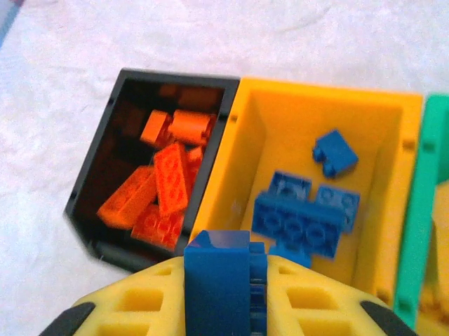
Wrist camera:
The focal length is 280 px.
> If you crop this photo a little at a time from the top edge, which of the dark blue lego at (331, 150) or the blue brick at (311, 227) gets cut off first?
the dark blue lego
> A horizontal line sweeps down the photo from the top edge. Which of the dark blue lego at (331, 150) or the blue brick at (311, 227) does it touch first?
the dark blue lego
